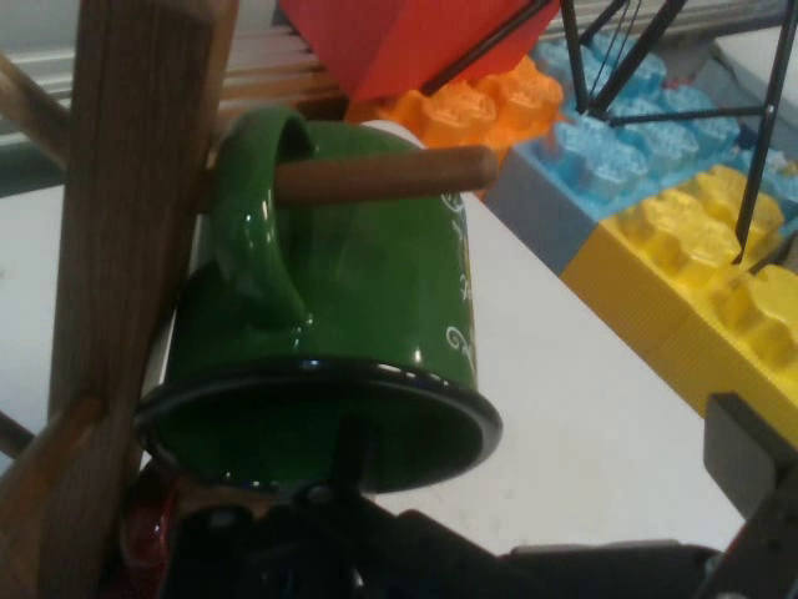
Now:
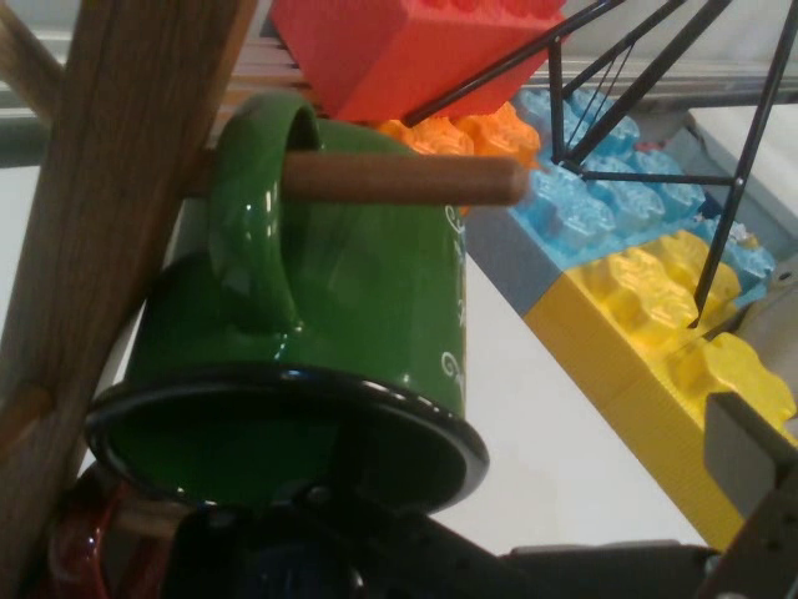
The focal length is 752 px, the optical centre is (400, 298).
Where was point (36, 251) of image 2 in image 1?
[70, 278]
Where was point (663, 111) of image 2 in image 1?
[690, 43]
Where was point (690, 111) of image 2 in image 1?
[716, 41]
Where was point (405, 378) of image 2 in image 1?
[416, 356]
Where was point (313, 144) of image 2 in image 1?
[308, 148]
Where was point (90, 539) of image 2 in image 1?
[156, 527]
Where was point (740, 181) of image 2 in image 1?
[770, 110]
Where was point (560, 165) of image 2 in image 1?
[585, 114]
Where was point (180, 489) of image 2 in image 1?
[228, 474]
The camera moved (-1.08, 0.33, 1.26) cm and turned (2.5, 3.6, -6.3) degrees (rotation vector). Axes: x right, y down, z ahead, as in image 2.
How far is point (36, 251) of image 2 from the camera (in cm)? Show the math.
Match in image 1: (70, 278)
Lens distortion: small
With the camera's turn undone = (70, 278) rotated by (-2.5, -3.6, 6.3) degrees = (15, 271)
Disparity in x = 15 - 36 = -21 px
Pixels from centre = 15 - 400 = -385 px
Depth = (focal length × move right - pixels from centre × move ahead) / disparity = (752 × (-1.08) - (-385) × 1.26) / (-21) = (-812.16 - (-485.1)) / (-21) = -327.06 / (-21) = 15.6 cm
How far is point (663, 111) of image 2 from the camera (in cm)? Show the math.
Match in image 1: (690, 43)
Lens distortion: small
With the camera's turn undone = (690, 43) rotated by (-2.5, -3.6, 6.3) degrees = (657, 114)
Disparity in x = 657 - 663 = -6 px, too small to triangulate
Depth by eye ≈ 161.8 cm
